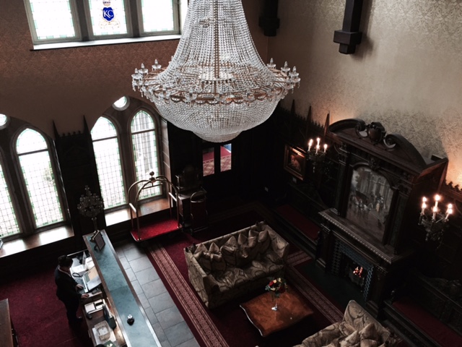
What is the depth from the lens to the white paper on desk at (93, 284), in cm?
757.8
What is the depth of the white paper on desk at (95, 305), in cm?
725.0
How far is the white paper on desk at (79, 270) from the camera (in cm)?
795.7
